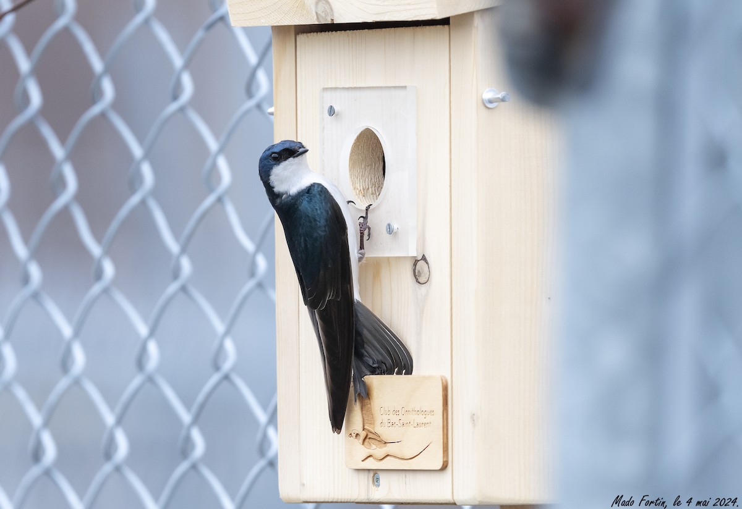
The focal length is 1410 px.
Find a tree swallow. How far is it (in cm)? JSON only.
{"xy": [329, 275], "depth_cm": 68.3}
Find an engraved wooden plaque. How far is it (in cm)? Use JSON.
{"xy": [398, 424], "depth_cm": 70.1}
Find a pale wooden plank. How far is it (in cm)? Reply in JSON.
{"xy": [382, 274], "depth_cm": 71.1}
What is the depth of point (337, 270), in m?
0.684
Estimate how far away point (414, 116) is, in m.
0.697
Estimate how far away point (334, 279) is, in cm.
68.3
